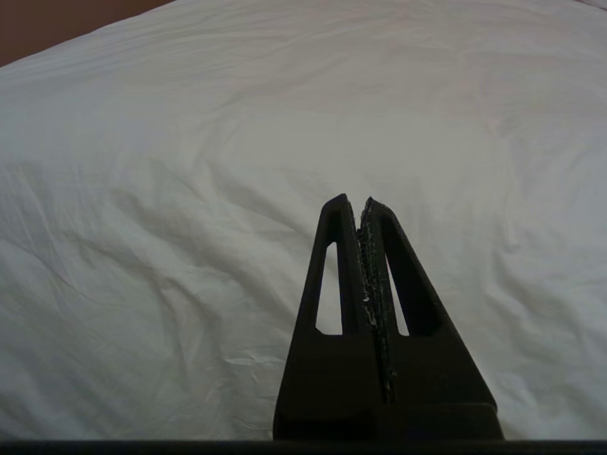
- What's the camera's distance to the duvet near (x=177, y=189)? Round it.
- approx. 16 inches
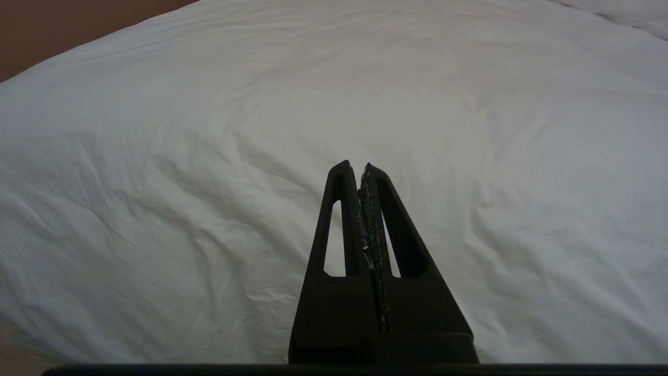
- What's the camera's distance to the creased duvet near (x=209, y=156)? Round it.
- approx. 15 inches
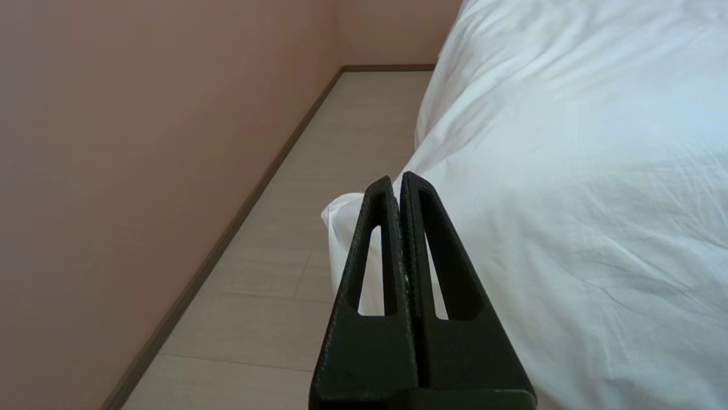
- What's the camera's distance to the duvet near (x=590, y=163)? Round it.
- approx. 18 inches
